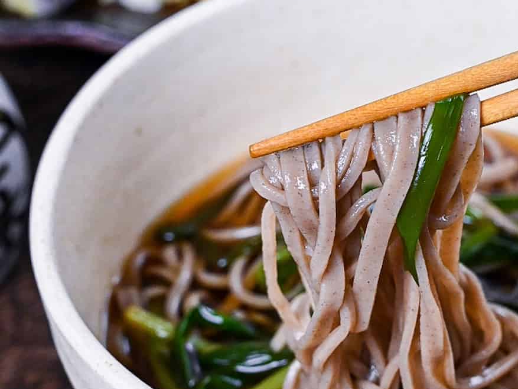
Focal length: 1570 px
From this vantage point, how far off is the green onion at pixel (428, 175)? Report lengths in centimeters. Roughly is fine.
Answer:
32 cm
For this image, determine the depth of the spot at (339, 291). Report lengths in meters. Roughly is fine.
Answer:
0.34 m
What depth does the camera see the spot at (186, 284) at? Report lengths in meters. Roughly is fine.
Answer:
0.42 m
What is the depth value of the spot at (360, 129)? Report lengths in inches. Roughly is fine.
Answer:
13 in
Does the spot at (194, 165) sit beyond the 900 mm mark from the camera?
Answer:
No
